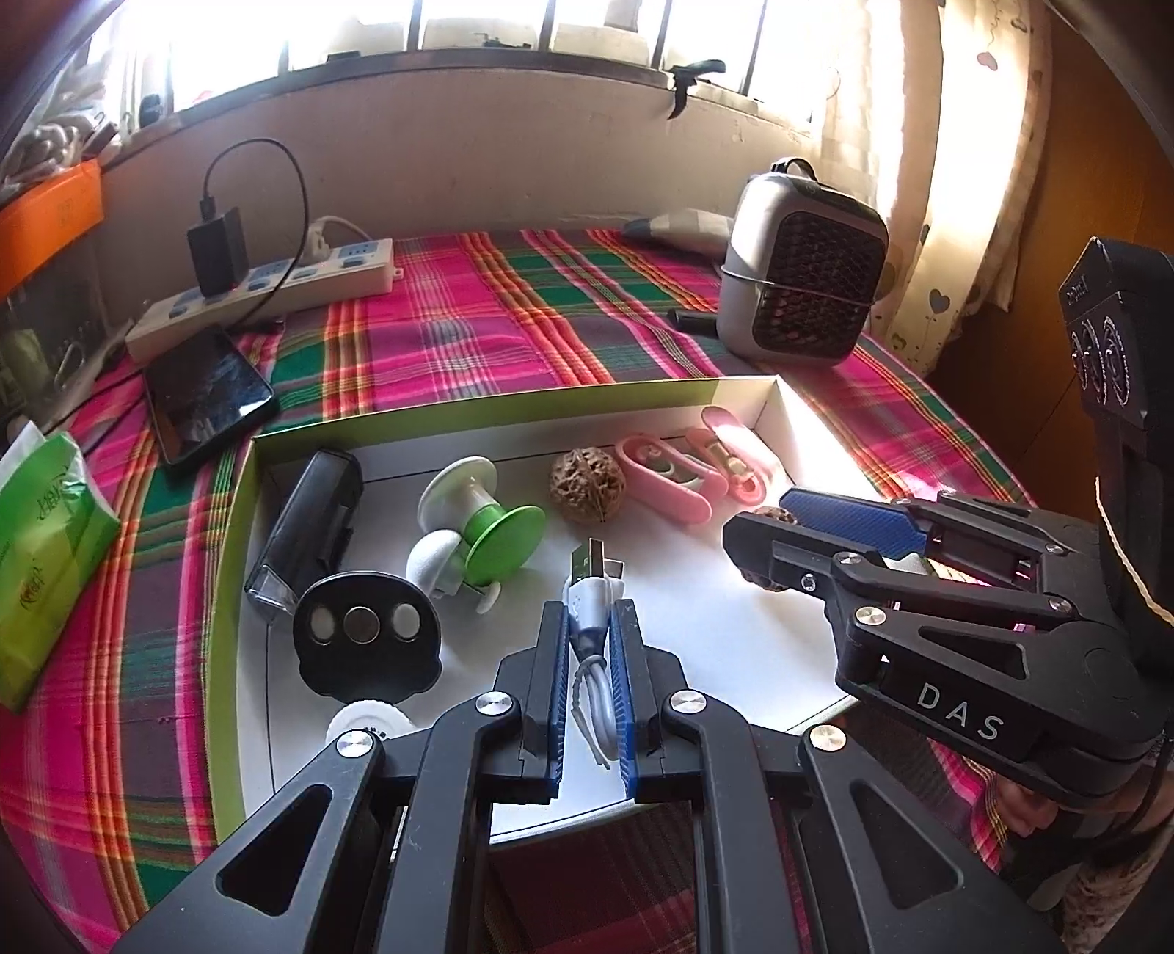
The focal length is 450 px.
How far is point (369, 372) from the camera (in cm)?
22.8
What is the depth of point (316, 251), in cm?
28.0
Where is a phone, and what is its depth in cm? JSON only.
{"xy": [205, 395], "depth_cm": 19.1}
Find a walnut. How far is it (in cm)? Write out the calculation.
Position in the image: (588, 485)
Opposite edges: (549, 485), (625, 485)
Apparent size = 625 - 549 = 76 px
True size: about 2.8 cm
Depth = focal length * true size / apparent size = 450 * 2.8 / 76 = 16.6 cm
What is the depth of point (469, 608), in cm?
14.8
